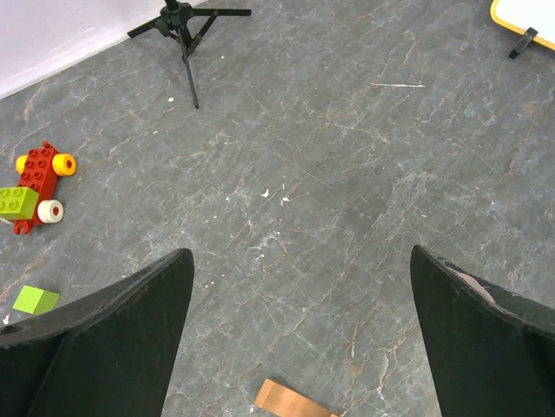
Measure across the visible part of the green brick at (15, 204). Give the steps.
True size: about 3.7 cm
Edge pixels: (11, 220), (20, 187)
Apparent size = sqrt((20 - 11)^2 + (220 - 187)^2) = 34 px
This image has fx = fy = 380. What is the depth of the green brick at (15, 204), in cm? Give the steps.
Distance = focal length * true size / apparent size = 380 * 3.7 / 34 = 41.4 cm
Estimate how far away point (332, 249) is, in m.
0.41
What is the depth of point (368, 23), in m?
0.55
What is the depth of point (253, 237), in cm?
42.5
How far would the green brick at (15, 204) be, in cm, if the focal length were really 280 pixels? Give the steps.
Distance = focal length * true size / apparent size = 280 * 3.7 / 34 = 30.5 cm
